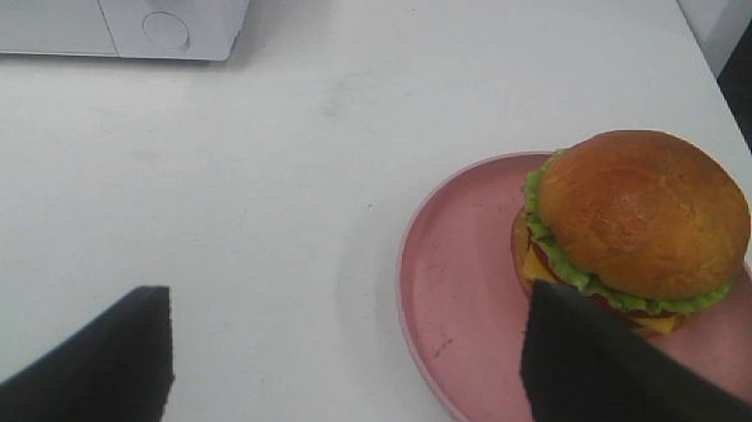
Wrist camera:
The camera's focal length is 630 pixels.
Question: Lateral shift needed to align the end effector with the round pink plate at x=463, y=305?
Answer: About 3in right, I think.

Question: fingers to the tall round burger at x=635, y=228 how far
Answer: 10in in a straight line.

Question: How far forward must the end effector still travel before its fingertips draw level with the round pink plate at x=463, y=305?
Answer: It's 9in.

